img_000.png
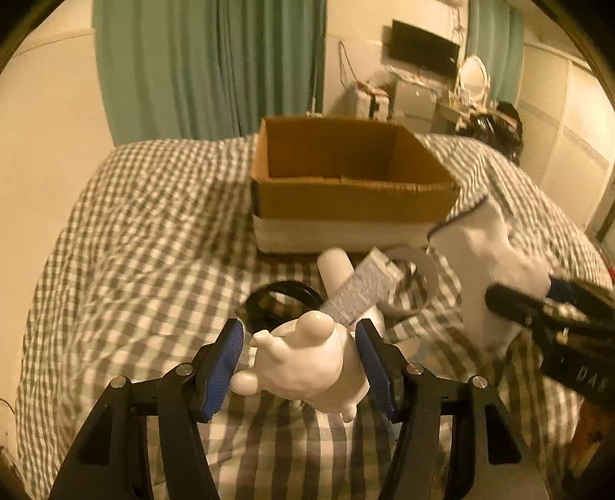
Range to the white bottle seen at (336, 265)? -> Approx. 222 millimetres
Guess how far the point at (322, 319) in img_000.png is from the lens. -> Approx. 89 millimetres
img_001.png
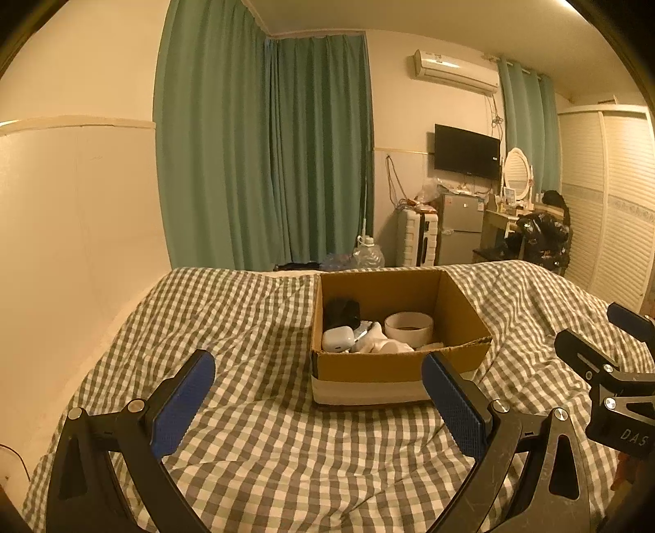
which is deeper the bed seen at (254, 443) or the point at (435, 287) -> The point at (435, 287)
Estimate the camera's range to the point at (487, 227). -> Approx. 1930 millimetres
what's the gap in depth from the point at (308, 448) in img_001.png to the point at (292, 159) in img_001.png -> Approx. 1915 millimetres
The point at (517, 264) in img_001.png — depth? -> Approx. 458 millimetres
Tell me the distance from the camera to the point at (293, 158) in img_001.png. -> Approx. 2146 millimetres
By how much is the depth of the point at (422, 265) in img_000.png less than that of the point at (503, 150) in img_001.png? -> 1494 millimetres
